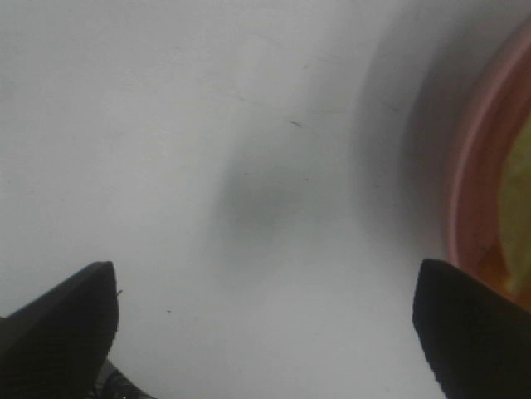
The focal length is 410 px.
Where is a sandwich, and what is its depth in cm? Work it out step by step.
Location: (516, 194)
Edges: (514, 140), (514, 295)
Size in pixels = 295 − 140 = 155 px
Actual size ≈ 6.5 cm
Distance = focal length × actual size / size in pixels = 410 × 6.5 / 155 = 17.2 cm
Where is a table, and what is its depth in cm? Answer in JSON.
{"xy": [165, 125], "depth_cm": 19.5}
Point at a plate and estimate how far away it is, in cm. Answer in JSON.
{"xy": [465, 191], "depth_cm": 18.5}
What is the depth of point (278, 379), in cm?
22.1
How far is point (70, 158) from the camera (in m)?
0.20
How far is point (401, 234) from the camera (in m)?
0.20
